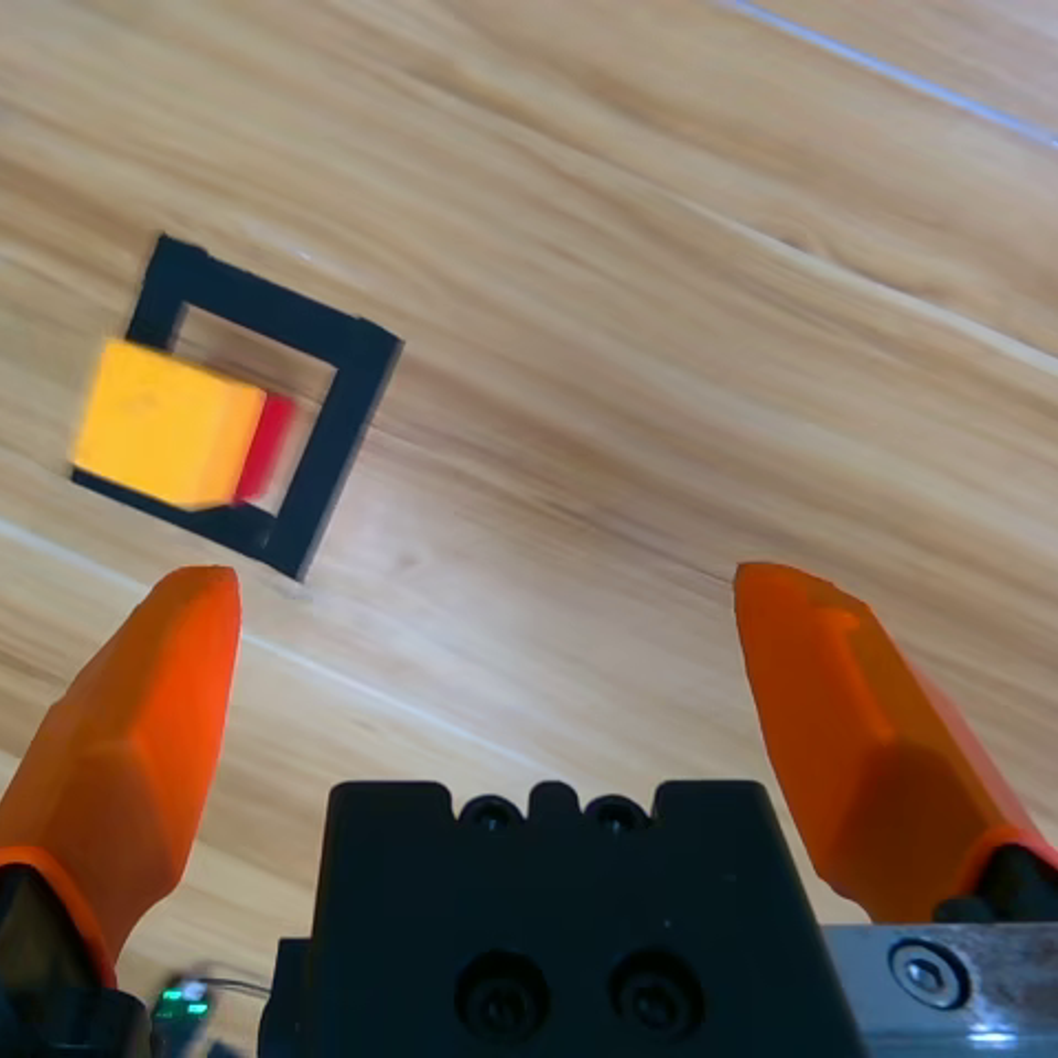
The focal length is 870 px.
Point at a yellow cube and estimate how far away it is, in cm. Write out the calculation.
Location: (170, 426)
Edges: (89, 403), (246, 455)
Span in the image = sqrt((246 - 89)^2 + (455 - 403)^2) = 165 px
Actual span ≈ 5.1 cm
Distance from the camera = focal length * actual span / span in the image = 870 * 5.1 / 165 = 26.9 cm
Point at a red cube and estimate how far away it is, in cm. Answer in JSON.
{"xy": [270, 448], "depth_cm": 31.8}
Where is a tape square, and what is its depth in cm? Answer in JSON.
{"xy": [344, 419], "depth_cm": 33.2}
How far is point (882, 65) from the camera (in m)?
0.30
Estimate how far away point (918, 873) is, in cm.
10.0
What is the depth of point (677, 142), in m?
0.31
